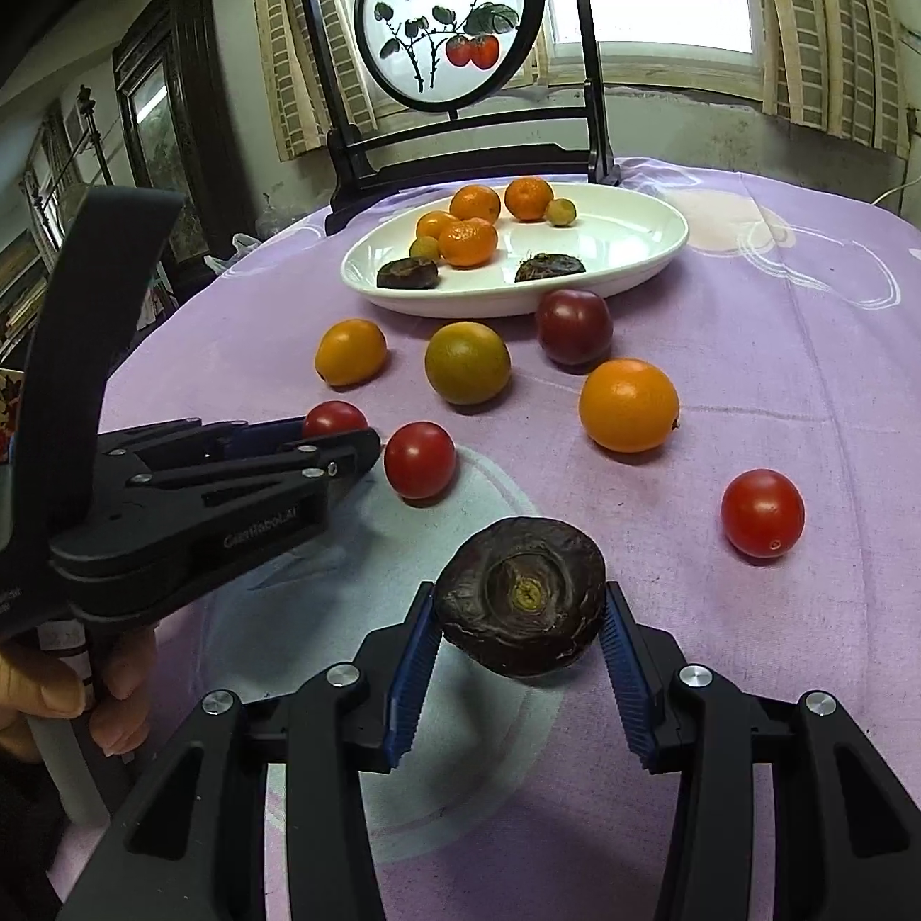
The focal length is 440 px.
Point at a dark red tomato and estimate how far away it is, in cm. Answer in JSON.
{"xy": [764, 513], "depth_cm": 12.3}
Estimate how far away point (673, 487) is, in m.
0.161
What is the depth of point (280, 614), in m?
0.145
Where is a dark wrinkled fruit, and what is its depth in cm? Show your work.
Location: (520, 596)
Opposite edges: (478, 661), (573, 527)
Size in pixels = sqrt((573 - 478)**2 + (661 - 527)**2) = 164 px
Real size ~ 4.4 cm
Depth = focal length * real size / size in pixels = 440 * 4.4 / 164 = 11.8 cm
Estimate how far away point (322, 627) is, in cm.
14.0
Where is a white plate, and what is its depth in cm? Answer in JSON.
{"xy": [626, 234], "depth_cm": 30.2}
